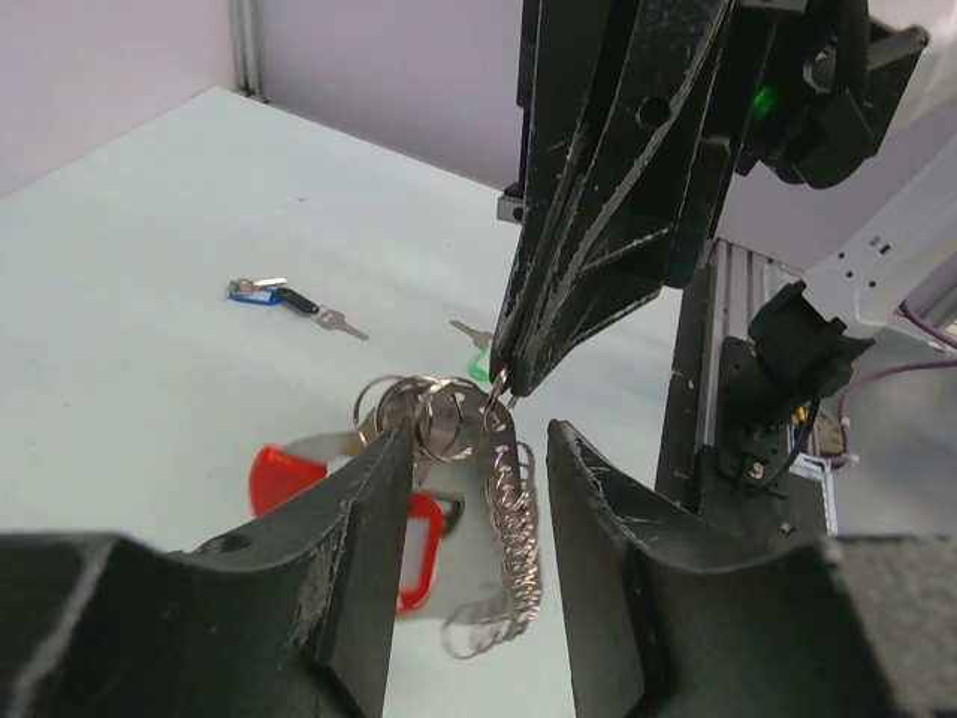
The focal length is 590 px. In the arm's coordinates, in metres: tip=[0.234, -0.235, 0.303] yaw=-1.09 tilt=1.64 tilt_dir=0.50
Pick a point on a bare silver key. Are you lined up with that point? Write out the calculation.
Bare silver key: pixel (331, 320)
Going straight down, the gripper lands at: (394, 712)
Offset right in the picture ≈ -0.095 m
Offset up in the picture ≈ 0.329 m
Picture right, in the arm's axes = (cos(yaw), sin(yaw)) = (cos(-1.09), sin(-1.09)) = (0.462, -0.887)
Picture up, in the arm's axes = (-sin(yaw), cos(yaw)) = (0.887, 0.462)
Move = offset right · picture right + offset up · picture up = -0.095 · (0.462, -0.887) + 0.329 · (0.887, 0.462) = (0.248, 0.236) m
New position = tip + move = (0.234, -0.235) + (0.248, 0.236) = (0.482, 0.001) m
Distance to move = √(0.248² + 0.236²) = 0.342 m
Lined up (within 0.02 m)? 0.342 ≥ 0.02, so no
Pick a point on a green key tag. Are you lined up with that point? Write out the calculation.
Green key tag: pixel (476, 367)
Going straight down, the gripper lands at: (394, 712)
Offset right in the picture ≈ 0.048 m
Offset up in the picture ≈ 0.294 m
Picture right, in the arm's axes = (cos(yaw), sin(yaw)) = (cos(-1.09), sin(-1.09)) = (0.462, -0.887)
Picture up, in the arm's axes = (-sin(yaw), cos(yaw)) = (0.887, 0.462)
Move = offset right · picture right + offset up · picture up = 0.048 · (0.462, -0.887) + 0.294 · (0.887, 0.462) = (0.283, 0.093) m
New position = tip + move = (0.234, -0.235) + (0.283, 0.093) = (0.517, -0.142) m
Distance to move = √(0.283² + 0.093²) = 0.298 m
Lined up (within 0.02 m)? 0.298 ≥ 0.02, so no
